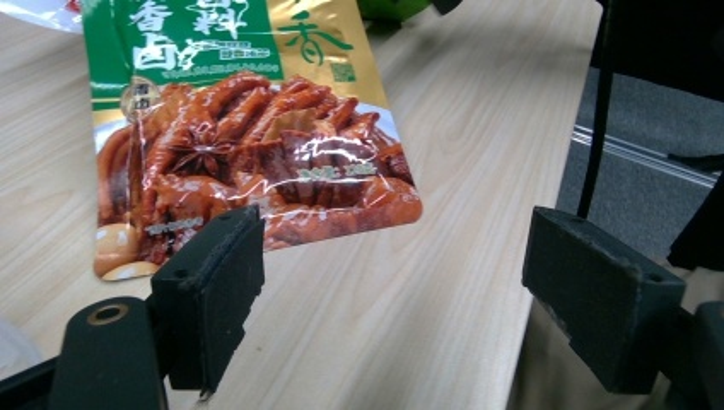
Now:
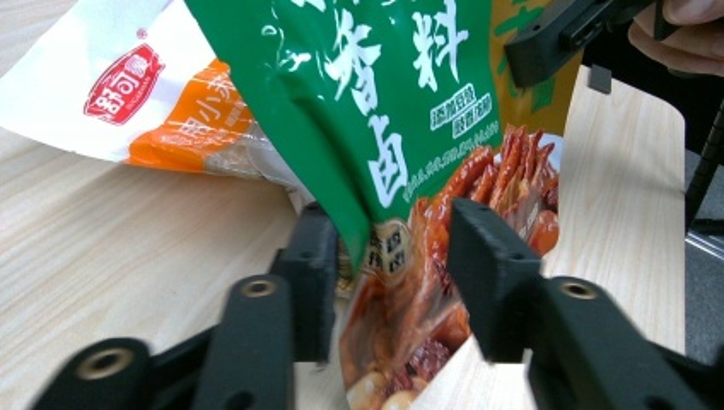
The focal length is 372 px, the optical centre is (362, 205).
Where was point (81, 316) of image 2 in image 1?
[76, 146]
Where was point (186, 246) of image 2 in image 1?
hidden
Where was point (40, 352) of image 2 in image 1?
[48, 164]
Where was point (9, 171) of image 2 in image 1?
[19, 70]
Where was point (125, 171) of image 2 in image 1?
hidden
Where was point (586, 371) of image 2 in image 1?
on the gripper
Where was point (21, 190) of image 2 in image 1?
[29, 80]
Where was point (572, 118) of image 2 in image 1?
[494, 12]
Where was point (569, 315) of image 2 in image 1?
on the gripper
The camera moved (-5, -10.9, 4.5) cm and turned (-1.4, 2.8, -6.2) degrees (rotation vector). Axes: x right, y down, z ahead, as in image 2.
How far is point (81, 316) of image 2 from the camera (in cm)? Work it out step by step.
Same point in image 1: (76, 146)
Lens distortion: small
With the camera's turn undone = (76, 146) rotated by (1.4, -2.8, 6.2) degrees = (53, 101)
Shift in y = 101 - 316 = -215 px
Pixels from centre = 101 - 205 = -104 px
Depth = (focal length · move down - pixels from centre · move ahead) / shift = (372 · (-10.9) - (-104) · 4.5) / (-215) = (-4054.8 - (-468)) / (-215) = -3586.8 / (-215) = 16.7 cm
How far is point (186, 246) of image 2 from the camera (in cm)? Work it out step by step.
Same point in image 1: hidden, so can't triangulate
Depth by eye ≈ 19.1 cm
